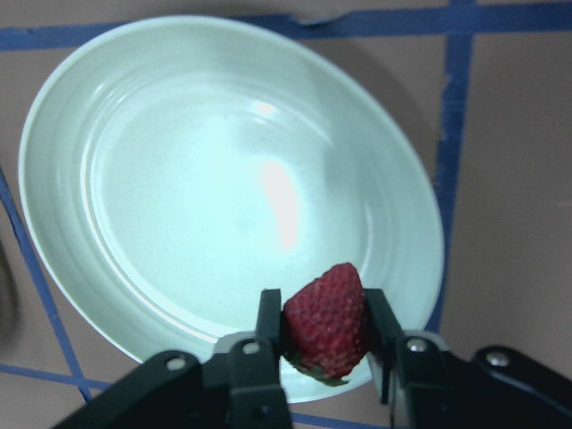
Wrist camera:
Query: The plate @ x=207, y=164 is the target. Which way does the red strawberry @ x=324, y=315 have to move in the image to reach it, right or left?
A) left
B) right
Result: A)
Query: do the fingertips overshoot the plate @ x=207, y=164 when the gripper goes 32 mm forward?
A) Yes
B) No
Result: B)
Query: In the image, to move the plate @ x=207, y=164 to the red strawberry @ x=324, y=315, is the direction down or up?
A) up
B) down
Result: B)
